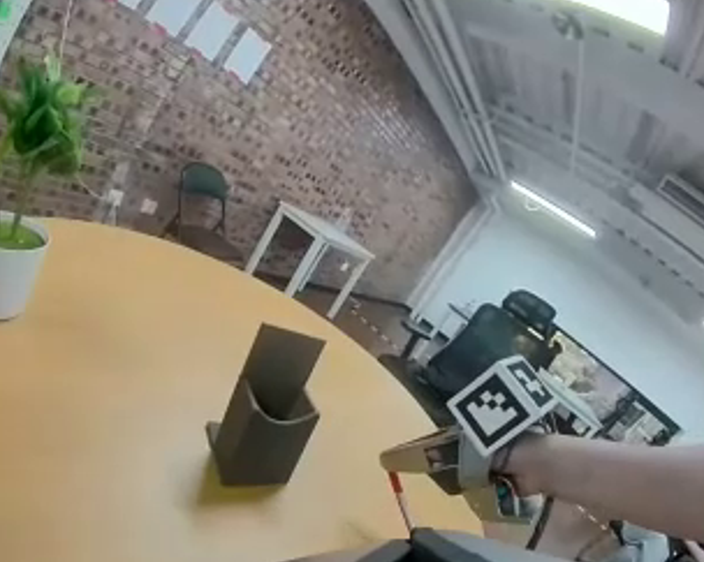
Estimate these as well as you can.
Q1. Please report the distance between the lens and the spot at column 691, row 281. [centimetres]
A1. 318

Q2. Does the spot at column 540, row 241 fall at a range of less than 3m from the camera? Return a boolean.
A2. False

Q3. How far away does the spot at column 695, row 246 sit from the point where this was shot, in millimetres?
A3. 2247

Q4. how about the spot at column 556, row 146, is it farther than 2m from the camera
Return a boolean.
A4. True

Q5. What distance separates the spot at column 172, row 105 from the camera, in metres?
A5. 1.98

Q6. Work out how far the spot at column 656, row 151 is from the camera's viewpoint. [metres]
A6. 2.27

